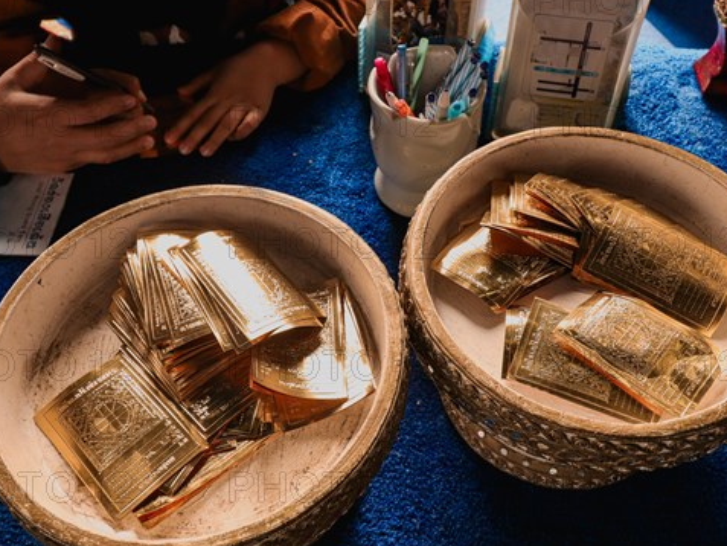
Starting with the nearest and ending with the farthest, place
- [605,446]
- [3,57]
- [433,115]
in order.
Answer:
[605,446] < [433,115] < [3,57]

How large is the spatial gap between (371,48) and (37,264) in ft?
1.88

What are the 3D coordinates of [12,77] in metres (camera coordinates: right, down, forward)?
(-0.47, -0.26, 0.92)

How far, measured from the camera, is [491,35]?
101 cm

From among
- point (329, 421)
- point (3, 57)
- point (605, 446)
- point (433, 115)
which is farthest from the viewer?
point (3, 57)

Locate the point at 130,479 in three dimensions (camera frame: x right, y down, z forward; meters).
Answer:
(-0.20, 0.17, 0.57)

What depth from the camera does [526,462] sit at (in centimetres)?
68

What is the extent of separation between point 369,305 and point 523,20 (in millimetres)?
457

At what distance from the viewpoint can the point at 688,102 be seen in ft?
3.57

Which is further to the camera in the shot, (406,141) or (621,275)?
(406,141)

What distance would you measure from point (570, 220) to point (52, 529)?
1.77ft

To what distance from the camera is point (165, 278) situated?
24.9 inches

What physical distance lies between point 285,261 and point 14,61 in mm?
601

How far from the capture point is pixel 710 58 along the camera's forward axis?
108 cm

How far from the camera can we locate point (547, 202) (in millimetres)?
696

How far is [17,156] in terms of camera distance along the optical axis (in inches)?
36.1

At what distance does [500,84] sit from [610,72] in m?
0.15

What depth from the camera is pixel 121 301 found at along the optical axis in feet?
2.16

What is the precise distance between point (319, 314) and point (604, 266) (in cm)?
29

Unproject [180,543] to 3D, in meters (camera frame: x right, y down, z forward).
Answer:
(-0.13, 0.19, 0.48)

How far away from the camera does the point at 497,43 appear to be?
47.1 inches

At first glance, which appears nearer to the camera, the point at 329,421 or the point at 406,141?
the point at 329,421

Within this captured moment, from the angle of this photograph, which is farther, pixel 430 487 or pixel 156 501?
pixel 430 487
